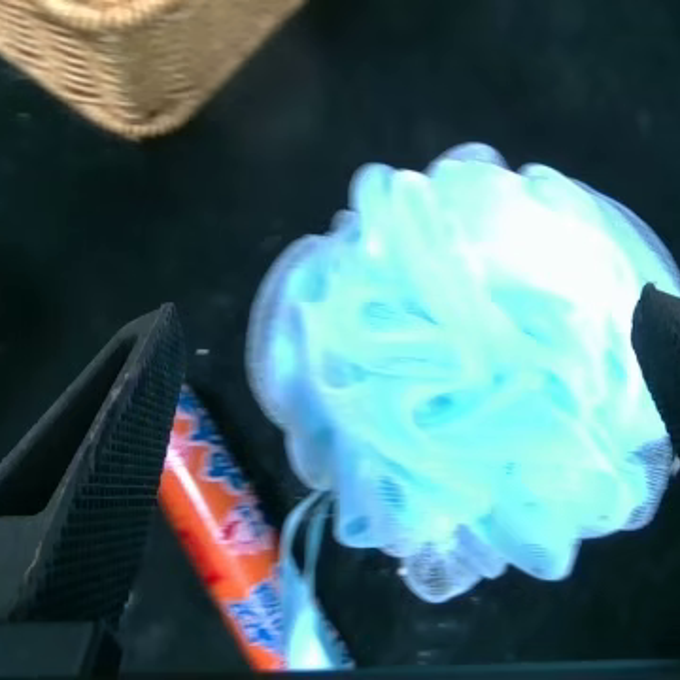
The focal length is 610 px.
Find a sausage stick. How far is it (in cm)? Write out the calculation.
Position in the image: (220, 548)
Endpoints: (188, 555), (263, 511)
Size in the image = √((263 − 188)² + (555 − 511)²) = 87 px
Physical size ≈ 2.9 cm
Distance from the camera = focal length × physical size / size in the image = 610 × 2.9 / 87 = 20.3 cm
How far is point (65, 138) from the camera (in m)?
0.264
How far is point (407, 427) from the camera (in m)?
0.175
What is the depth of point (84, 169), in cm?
26.1
